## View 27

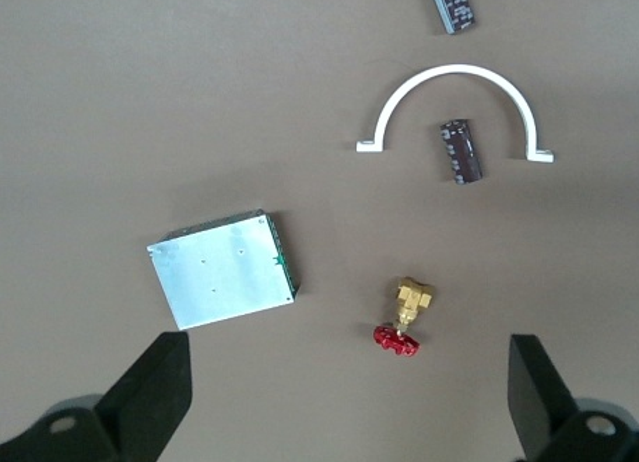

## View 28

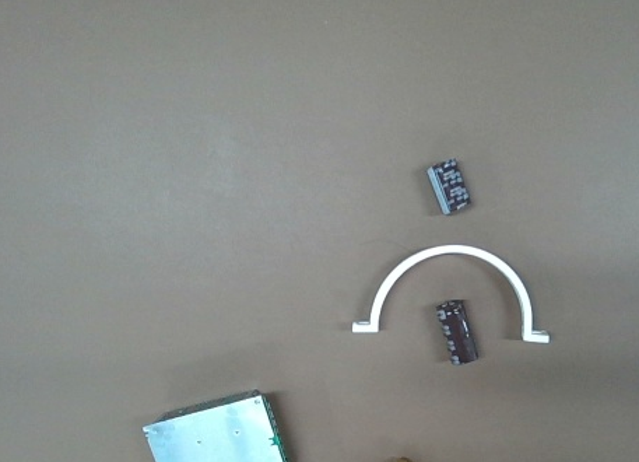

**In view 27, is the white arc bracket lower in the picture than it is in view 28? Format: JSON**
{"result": "no"}

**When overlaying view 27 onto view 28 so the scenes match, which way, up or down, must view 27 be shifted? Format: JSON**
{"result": "down"}

